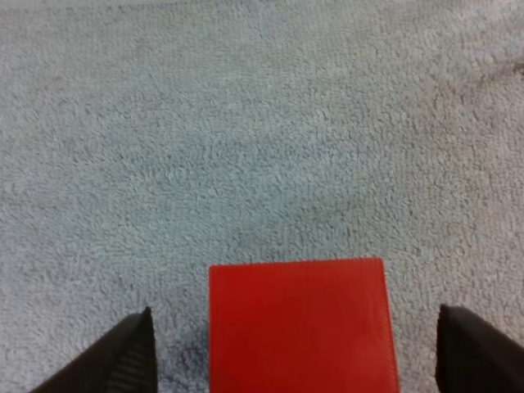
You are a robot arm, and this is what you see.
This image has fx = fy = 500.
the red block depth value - 108mm
